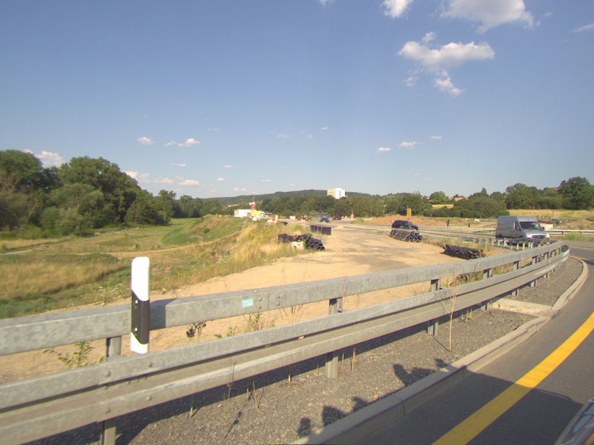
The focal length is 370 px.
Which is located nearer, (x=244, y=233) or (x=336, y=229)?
(x=336, y=229)

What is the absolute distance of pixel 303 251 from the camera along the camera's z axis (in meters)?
31.8

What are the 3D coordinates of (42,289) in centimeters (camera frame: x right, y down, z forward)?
(-2679, 678, 3953)

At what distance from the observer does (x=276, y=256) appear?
26.9m

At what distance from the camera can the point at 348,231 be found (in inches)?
2114

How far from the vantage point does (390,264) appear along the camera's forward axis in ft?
66.7

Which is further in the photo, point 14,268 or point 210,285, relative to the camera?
point 14,268

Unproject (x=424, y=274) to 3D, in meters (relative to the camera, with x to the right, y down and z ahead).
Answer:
(5.50, 2.15, 15.71)

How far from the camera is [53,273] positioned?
5069cm

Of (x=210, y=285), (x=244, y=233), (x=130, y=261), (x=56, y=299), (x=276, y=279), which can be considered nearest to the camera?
(x=210, y=285)

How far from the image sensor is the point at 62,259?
6007 centimetres

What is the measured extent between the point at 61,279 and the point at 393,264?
4336cm

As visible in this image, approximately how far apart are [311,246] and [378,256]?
734cm

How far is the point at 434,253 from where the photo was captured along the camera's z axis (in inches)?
1221

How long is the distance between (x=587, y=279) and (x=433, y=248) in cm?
2600

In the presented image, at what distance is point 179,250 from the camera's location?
7942 cm

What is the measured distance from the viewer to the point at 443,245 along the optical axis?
37.2 metres

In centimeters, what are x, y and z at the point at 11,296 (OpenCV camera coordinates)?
(-2713, 678, 3578)

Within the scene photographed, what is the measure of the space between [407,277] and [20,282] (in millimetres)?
46938

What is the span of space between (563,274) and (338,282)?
22.4 ft

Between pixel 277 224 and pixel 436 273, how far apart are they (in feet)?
163

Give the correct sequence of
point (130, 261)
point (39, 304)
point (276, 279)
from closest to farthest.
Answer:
1. point (276, 279)
2. point (39, 304)
3. point (130, 261)

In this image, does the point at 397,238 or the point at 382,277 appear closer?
the point at 382,277
